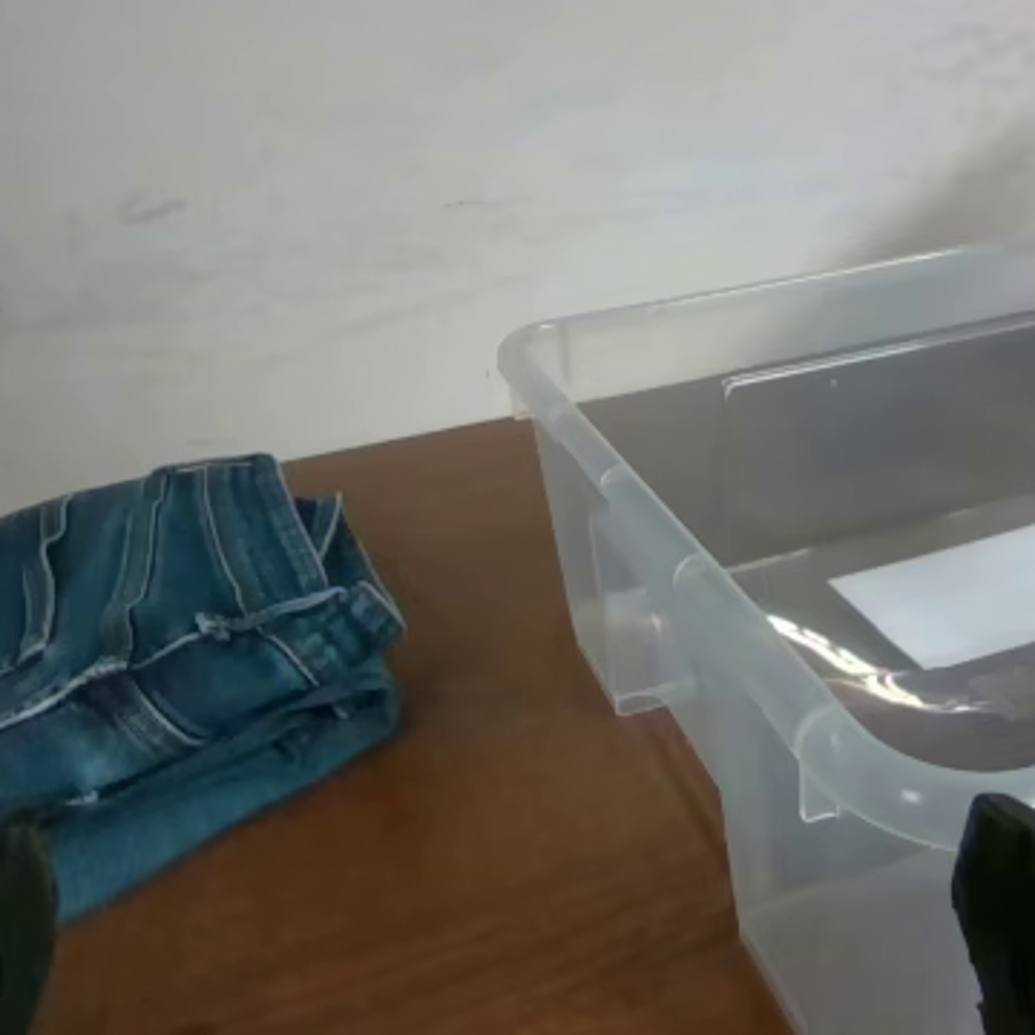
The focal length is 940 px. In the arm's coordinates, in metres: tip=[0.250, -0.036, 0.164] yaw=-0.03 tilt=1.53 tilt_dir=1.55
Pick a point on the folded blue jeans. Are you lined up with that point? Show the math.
Folded blue jeans: pixel (81, 705)
Where the gripper would land, going straight down: below the image
Offset right in the image ~ -0.155 m
Offset up in the image ~ 0.172 m
Image right, in the arm's axes = (cos(yaw), sin(yaw)) = (cos(-0.03), sin(-0.03)) = (1.000, -0.030)
Image up, in the arm's axes = (-sin(yaw), cos(yaw)) = (0.030, 1.000)
Move = offset right * image right + offset up * image up = -0.155 * (1.000, -0.030) + 0.172 * (0.030, 1.000) = (-0.150, 0.177) m
Target = tip + move = (0.250, -0.036) + (-0.150, 0.177) = (0.100, 0.141) m
Distance to move = sqrt((-0.150)**2 + 0.177**2) = 0.232 m
Lined up (within 0.02 m)? 0.232 >= 0.02, so no
